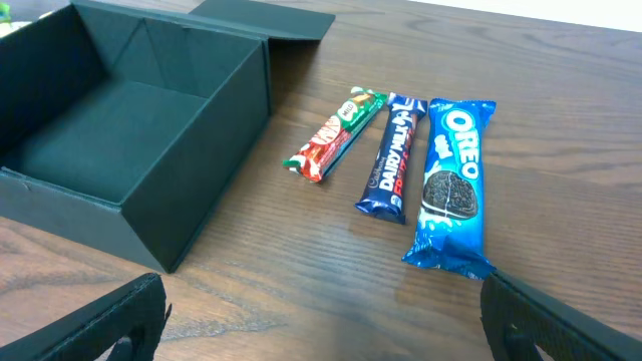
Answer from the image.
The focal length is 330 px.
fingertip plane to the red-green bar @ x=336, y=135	7.7in
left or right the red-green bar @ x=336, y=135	Right
